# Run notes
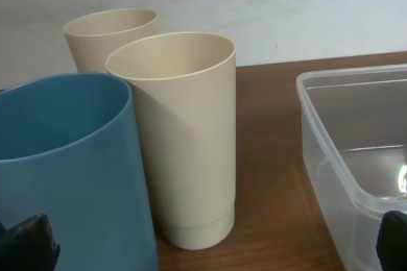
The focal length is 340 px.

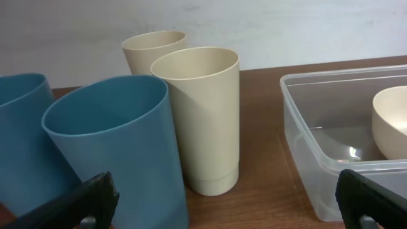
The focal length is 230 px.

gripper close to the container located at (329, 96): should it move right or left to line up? Right
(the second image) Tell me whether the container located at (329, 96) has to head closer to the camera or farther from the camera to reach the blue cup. Closer
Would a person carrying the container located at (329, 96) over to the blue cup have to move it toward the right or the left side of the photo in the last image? Left
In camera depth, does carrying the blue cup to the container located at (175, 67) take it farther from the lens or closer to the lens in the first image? Farther
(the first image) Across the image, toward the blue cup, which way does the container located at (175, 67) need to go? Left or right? Left
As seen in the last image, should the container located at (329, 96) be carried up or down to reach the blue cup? Down
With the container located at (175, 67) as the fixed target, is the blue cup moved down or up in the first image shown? Up
